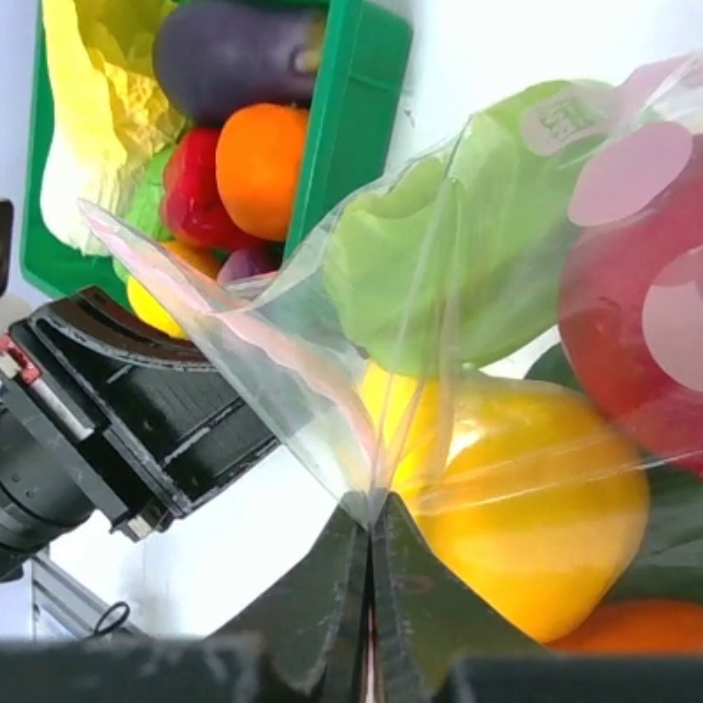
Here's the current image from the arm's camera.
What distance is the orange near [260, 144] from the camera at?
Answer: 38.7 centimeters
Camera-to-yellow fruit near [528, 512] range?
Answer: 17.7 centimeters
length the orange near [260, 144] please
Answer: 6.6 centimeters
